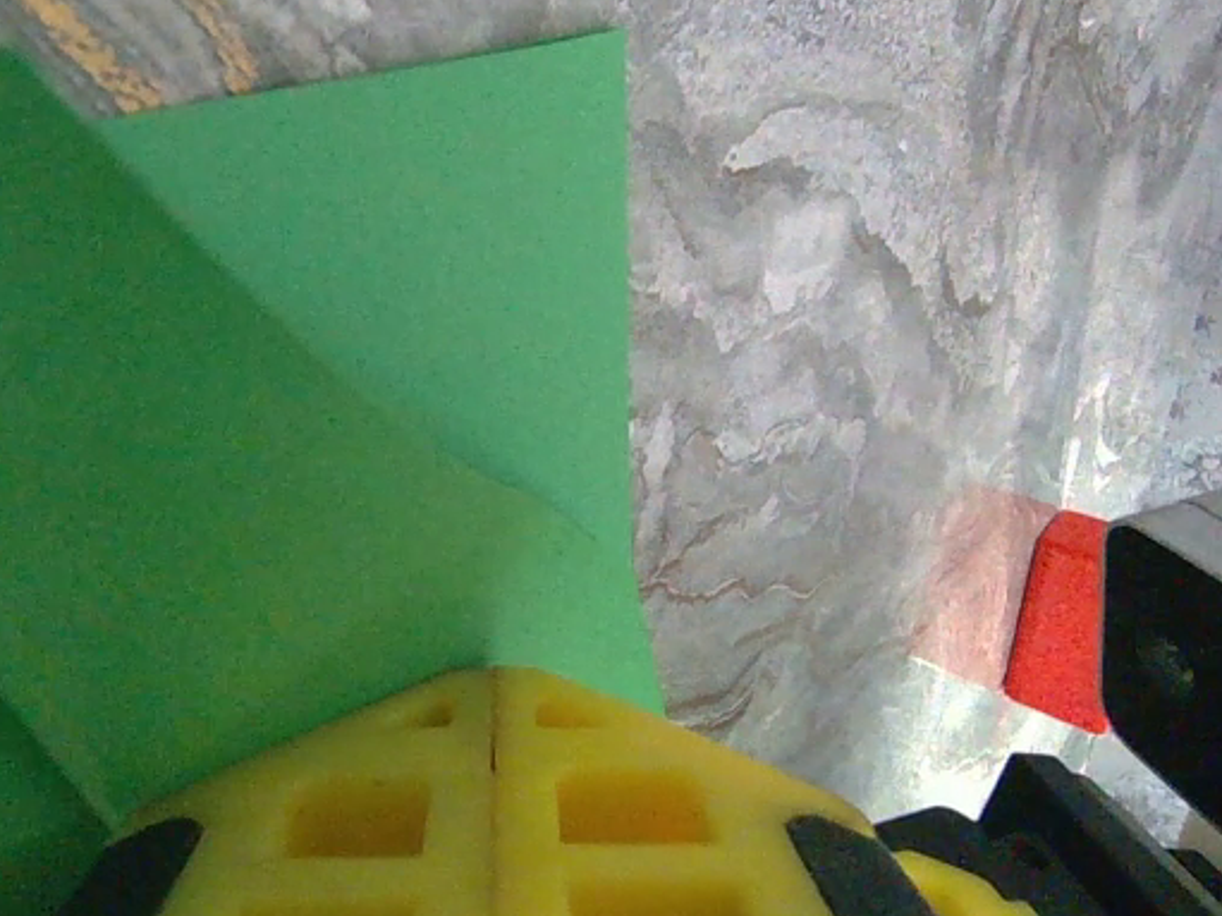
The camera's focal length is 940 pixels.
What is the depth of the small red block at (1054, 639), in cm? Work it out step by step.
Real size ≈ 6.4 cm
Edges: (1053, 520), (1055, 718)
Apparent size = sqrt((1055 - 1053)^2 + (718 - 520)^2) = 198 px
Distance = focal length * real size / apparent size = 940 * 6.4 / 198 = 30.4 cm
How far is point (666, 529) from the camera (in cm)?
11.5
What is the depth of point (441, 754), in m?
0.072
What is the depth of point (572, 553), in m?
0.097
